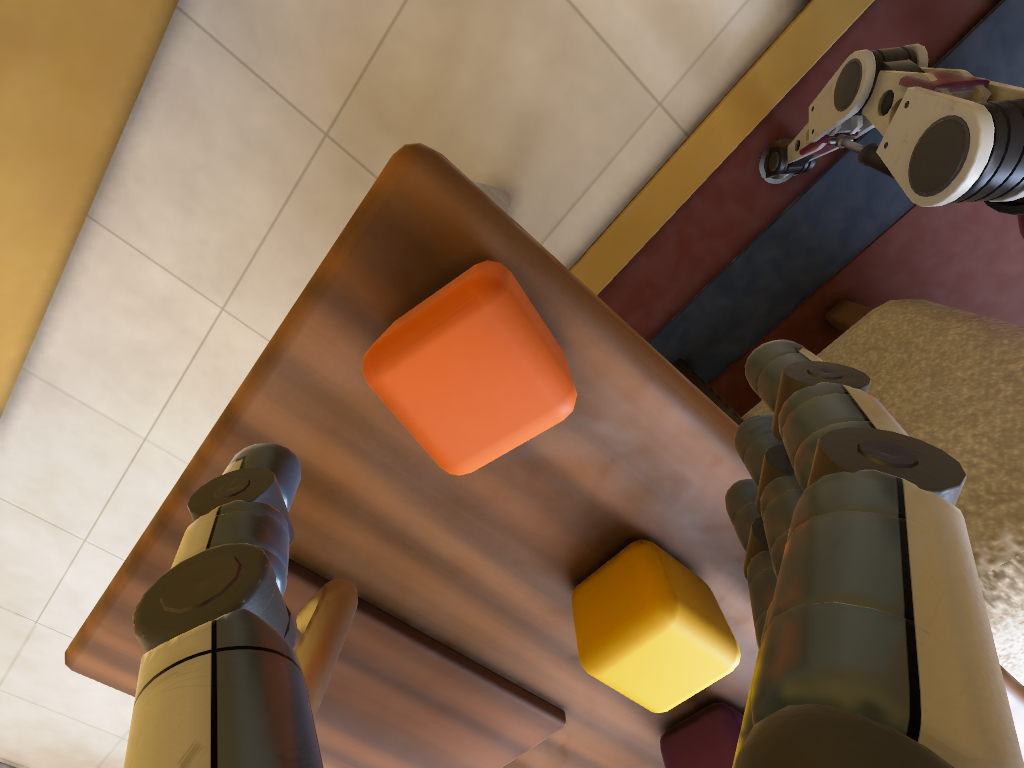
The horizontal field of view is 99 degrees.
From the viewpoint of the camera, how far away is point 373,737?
0.954 ft

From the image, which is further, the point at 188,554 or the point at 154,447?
the point at 154,447

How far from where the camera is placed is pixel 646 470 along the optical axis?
0.706 feet

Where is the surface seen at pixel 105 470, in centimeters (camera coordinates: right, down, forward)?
(-108.1, 23.0, 116.0)

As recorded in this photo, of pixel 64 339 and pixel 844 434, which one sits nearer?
pixel 844 434

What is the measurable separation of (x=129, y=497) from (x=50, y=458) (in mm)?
207

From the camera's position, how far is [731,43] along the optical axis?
77.8 centimetres

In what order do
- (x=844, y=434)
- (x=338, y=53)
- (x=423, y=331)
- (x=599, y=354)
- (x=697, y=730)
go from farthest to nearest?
(x=338, y=53), (x=697, y=730), (x=599, y=354), (x=423, y=331), (x=844, y=434)

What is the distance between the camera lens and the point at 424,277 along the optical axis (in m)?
0.18

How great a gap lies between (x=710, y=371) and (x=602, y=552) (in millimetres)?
866

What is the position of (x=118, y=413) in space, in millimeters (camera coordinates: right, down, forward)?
(-984, 74, 1090)

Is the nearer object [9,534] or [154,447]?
[154,447]

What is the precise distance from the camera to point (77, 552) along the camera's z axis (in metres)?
1.28

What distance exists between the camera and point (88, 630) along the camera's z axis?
267mm

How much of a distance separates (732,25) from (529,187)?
439mm

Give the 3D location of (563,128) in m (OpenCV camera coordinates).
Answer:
(0.098, -0.488, 0.833)

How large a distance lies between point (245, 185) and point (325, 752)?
963 mm

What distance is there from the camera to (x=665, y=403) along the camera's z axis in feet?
0.66

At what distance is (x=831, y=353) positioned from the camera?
758 millimetres

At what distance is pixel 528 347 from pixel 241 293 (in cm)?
104.1

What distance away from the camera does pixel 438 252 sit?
0.571ft

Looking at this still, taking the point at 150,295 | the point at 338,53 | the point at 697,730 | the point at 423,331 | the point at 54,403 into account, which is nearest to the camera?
the point at 423,331

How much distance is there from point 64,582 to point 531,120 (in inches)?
72.88
